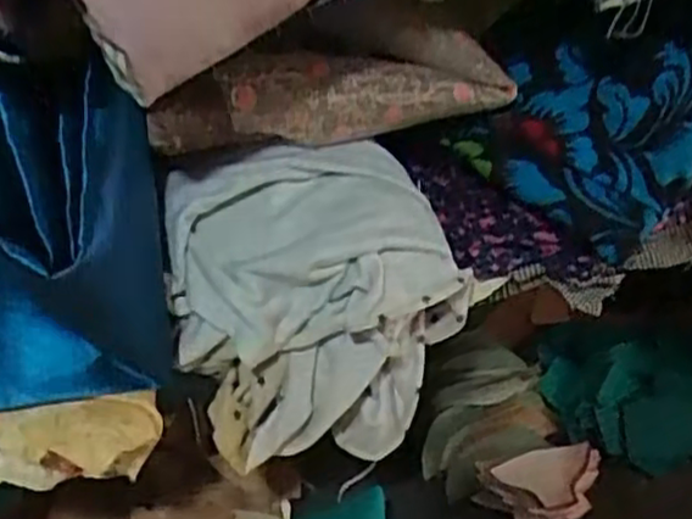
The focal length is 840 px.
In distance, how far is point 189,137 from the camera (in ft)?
1.77

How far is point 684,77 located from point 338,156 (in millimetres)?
237

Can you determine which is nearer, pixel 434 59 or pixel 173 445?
pixel 434 59

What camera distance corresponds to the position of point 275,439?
547 mm

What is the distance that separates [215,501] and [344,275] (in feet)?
1.03

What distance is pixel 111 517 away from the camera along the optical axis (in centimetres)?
73.7

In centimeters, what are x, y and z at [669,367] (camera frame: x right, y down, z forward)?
(30.1, 10.0, 77.3)

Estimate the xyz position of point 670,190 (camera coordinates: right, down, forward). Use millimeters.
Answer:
(209, -44, 534)

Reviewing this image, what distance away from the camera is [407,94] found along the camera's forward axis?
56.0cm

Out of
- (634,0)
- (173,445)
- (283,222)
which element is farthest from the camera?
(173,445)

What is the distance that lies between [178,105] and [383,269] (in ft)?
0.52

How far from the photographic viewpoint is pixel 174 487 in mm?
744

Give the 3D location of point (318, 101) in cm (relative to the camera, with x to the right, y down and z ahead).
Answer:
(-1.8, -10.2, 54.2)

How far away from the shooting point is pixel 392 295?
1.688ft

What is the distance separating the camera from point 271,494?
727mm

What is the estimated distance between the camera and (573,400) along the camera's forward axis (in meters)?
0.76

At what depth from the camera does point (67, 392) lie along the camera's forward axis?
1.645 feet

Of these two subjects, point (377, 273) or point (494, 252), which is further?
point (494, 252)

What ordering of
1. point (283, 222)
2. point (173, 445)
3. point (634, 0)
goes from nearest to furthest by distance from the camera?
1. point (634, 0)
2. point (283, 222)
3. point (173, 445)

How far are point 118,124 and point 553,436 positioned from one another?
48.1cm

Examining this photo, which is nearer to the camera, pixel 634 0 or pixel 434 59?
pixel 634 0

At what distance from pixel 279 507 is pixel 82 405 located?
0.28 meters

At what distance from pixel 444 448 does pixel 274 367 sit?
10.65 inches
